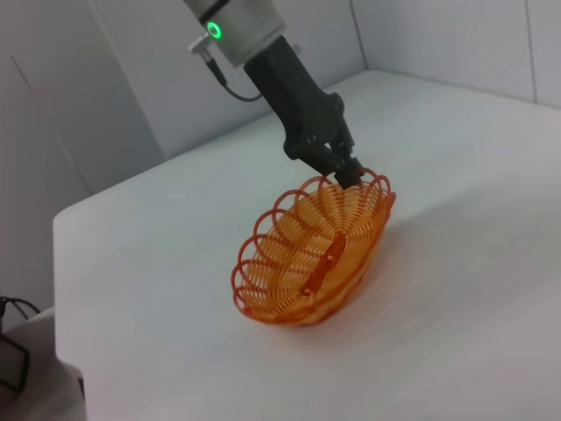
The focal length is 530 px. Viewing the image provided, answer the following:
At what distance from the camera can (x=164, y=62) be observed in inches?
33.22

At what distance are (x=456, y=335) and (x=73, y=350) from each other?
1.179 feet

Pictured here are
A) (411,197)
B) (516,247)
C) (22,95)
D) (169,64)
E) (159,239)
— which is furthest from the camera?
(22,95)

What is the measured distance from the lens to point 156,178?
843 millimetres

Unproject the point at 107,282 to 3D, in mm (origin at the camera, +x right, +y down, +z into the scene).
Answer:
(-204, 81, 610)

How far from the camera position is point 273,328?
0.444 m

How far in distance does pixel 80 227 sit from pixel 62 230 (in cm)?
3.3

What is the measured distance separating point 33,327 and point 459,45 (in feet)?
3.028

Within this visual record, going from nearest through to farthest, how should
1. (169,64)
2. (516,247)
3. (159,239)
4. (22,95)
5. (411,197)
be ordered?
(516,247) → (411,197) → (159,239) → (169,64) → (22,95)

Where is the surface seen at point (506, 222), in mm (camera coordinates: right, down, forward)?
(188, 9, 458)

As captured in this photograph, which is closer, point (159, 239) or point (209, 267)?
point (209, 267)

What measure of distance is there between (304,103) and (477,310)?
8.42 inches

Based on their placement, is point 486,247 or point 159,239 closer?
point 486,247

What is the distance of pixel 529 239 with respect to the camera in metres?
0.430

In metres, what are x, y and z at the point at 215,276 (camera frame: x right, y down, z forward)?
(-0.073, 0.066, 0.542)

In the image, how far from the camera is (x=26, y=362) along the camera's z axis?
3.084ft

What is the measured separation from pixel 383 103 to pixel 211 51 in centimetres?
28.9

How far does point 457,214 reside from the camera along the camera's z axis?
0.492m

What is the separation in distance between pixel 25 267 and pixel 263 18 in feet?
3.497

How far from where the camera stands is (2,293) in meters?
1.260

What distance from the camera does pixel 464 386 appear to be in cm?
33.6

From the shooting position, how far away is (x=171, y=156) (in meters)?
0.909

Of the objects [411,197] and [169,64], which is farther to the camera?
[169,64]
